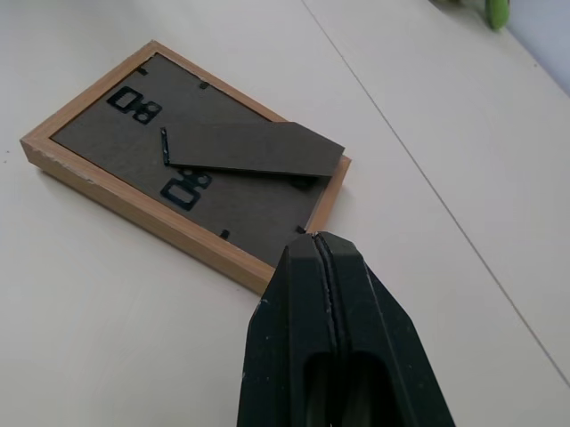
### Say the depth of the surface at <159, 294>. Round it.
19 cm

### What's the depth of the surface at <152, 91> in this frame? Round it.
21 cm

### Nearer to camera: the surface at <310, 197>, or the surface at <321, 39>?
The surface at <310, 197>

### What's the z-distance of the surface at <305, 180> from the camera? Round it.
22 cm

